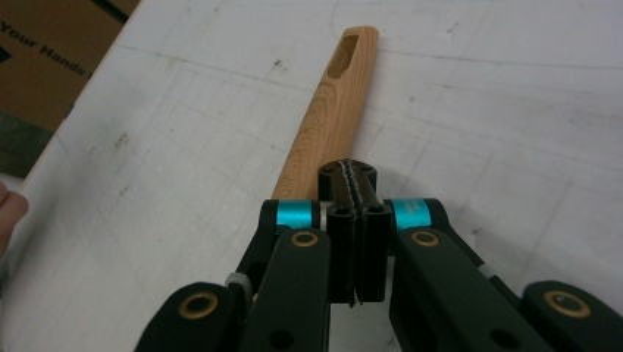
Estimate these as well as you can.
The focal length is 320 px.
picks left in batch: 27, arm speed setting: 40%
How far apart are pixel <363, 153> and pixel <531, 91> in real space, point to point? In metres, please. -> ~0.054 metres
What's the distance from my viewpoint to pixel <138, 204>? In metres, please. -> ~0.199 metres
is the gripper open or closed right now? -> closed, jaws together
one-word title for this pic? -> Workbench
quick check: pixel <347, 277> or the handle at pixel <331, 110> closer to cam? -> Pixel <347, 277>
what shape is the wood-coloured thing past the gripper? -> It's long and narrow with a rounded end and an oval hollow near the tip.
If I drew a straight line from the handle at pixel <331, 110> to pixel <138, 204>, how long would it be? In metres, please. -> ~0.154 metres
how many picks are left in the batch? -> 27 picks
